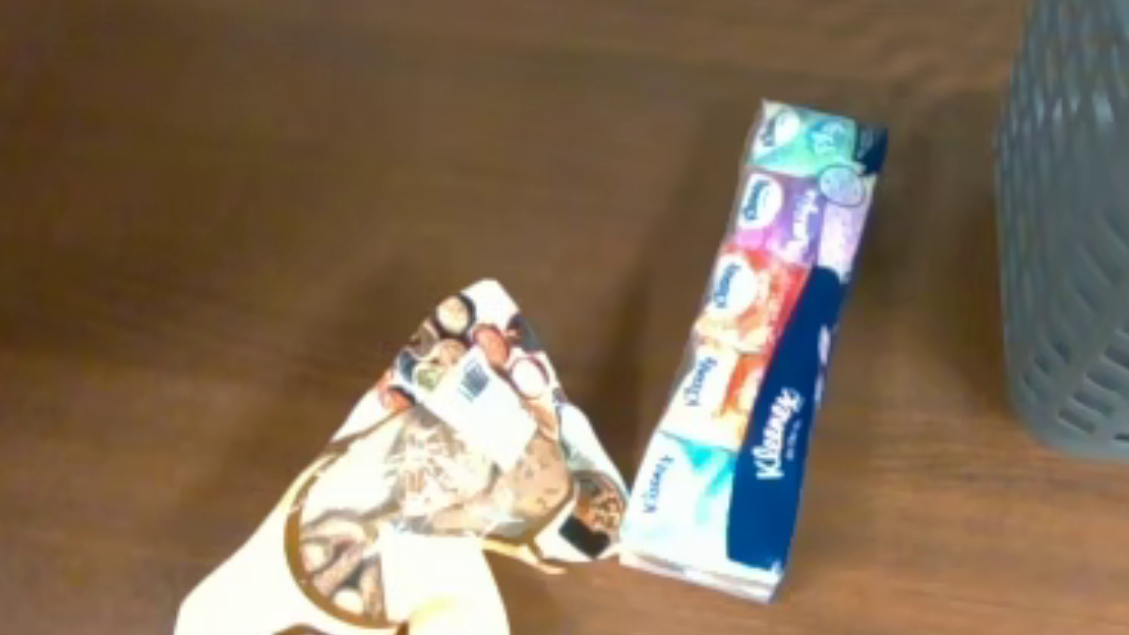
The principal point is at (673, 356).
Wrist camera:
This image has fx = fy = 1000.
### Assuming the axes x forward, y right, z up, what is the location of the crumpled snack packet in cm relative to the camera?
(43.9, -11.6, -6.7)

### Can you work out the 3D position of the tissue pack relative to the camera? Please use x forward, y right, z up and give the numbers in cm.
(46.9, 4.1, 0.1)

